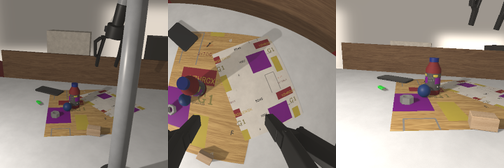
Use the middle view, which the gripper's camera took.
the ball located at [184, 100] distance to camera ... 281 millimetres
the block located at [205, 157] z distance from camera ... 272 millimetres
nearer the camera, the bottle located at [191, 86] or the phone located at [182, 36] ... the bottle
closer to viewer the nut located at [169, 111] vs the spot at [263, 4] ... the nut located at [169, 111]
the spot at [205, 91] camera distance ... 323 millimetres
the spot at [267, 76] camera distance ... 358 millimetres
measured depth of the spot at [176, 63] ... 330 millimetres
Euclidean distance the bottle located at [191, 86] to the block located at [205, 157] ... 224 millimetres
